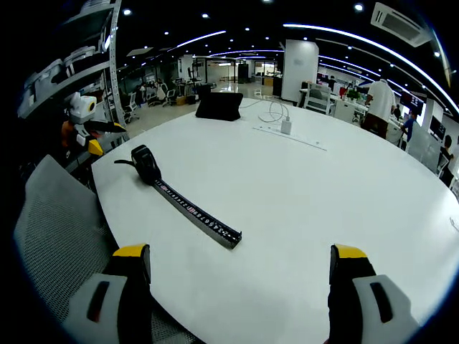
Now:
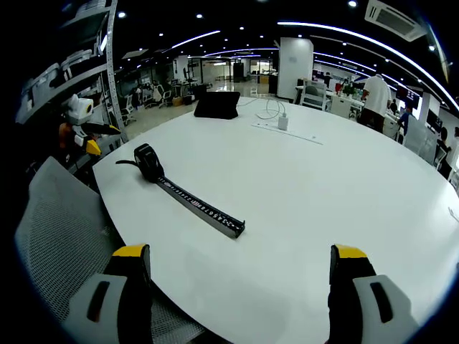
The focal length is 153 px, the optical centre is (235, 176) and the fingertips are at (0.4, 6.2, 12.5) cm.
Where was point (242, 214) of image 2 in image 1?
[238, 223]
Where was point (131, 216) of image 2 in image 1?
[127, 219]
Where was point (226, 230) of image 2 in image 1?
[222, 240]
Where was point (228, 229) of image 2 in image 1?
[224, 239]
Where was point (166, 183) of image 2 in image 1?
[162, 187]
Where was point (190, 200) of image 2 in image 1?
[186, 206]
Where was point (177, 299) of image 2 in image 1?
[171, 305]
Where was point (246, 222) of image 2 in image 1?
[242, 233]
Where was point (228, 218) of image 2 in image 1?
[224, 228]
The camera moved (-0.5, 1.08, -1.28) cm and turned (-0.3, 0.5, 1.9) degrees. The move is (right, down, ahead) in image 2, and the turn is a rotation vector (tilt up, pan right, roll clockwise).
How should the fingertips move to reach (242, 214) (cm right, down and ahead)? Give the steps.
Match in image 1: (238, 223)
Lens distortion: small
Without the rotation = (238, 223) rotated by (0.3, -0.5, -1.9) degrees = (238, 222)
Disparity in y = 222 − 214 = 8 px, too small to triangulate
Depth ≈ 26.6 cm
Right of the camera ≈ 1.1 cm
Down from the camera ≈ 6.9 cm
Offset = (right, down, depth) − fingertips = (1.1, 6.9, 26.6) − (0.4, 6.2, 12.5) = (0.7, 0.7, 14.1) cm
Between the fingers? no
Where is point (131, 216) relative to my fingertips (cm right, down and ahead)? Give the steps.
Match in image 1: (127, 219)
Lens distortion: too large to triangulate
Depth ≈ 25.9 cm
Right of the camera ≈ -21.9 cm
Down from the camera ≈ 8.6 cm
Offset = (right, down, depth) − fingertips = (-21.9, 8.6, 25.9) − (0.4, 6.2, 12.5) = (-22.3, 2.4, 13.4) cm
Between the fingers? no
